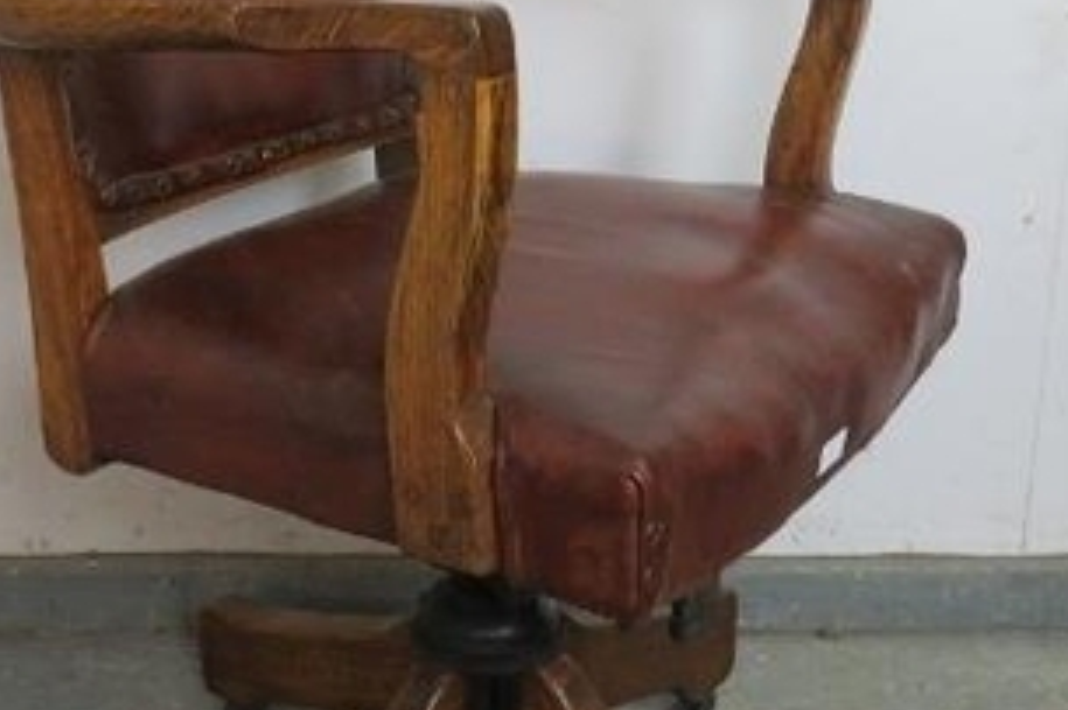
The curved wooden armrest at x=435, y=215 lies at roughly 162 centimeters from the camera.
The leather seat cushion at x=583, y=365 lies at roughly 170 centimeters from the camera.
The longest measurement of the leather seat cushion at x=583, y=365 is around 52 centimeters.
